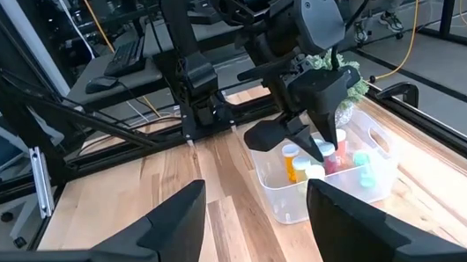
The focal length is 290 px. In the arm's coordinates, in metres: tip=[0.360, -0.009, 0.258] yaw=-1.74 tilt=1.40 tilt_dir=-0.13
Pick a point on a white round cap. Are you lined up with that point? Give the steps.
White round cap: at (314, 171)
Spot straight below the gripper: below the picture
Offset right in the picture: about 0.058 m
Offset up in the picture: about 0.238 m
Picture right, in the arm's axes = (cos(yaw), sin(yaw)) = (cos(-1.74), sin(-1.74)) = (-0.168, -0.986)
Picture up, in the arm's axes = (-sin(yaw), cos(yaw)) = (0.986, -0.168)
Move = offset right * picture right + offset up * picture up = 0.058 * (-0.168, -0.986) + 0.238 * (0.986, -0.168) = (0.225, -0.097) m
Goal = tip + move = (0.360, -0.009) + (0.225, -0.097) = (0.585, -0.106) m
Distance to move = sqrt(0.225^2 + (-0.097)^2) = 0.245 m
Lined up (within 0.02 m)? 0.245 >= 0.02, so no
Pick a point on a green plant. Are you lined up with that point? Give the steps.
Green plant: at (320, 62)
Spot straight below the gripper: below the picture
Offset right in the picture: about 0.097 m
Offset up in the picture: about 0.311 m
Picture right, in the arm's axes = (cos(yaw), sin(yaw)) = (cos(-1.74), sin(-1.74)) = (-0.168, -0.986)
Picture up, in the arm's axes = (-sin(yaw), cos(yaw)) = (0.986, -0.168)
Move = offset right * picture right + offset up * picture up = 0.097 * (-0.168, -0.986) + 0.311 * (0.986, -0.168) = (0.290, -0.148) m
Goal = tip + move = (0.360, -0.009) + (0.290, -0.148) = (0.650, -0.157) m
Distance to move = sqrt(0.290^2 + (-0.148)^2) = 0.326 m
Lined up (within 0.02 m)? 0.326 >= 0.02, so no
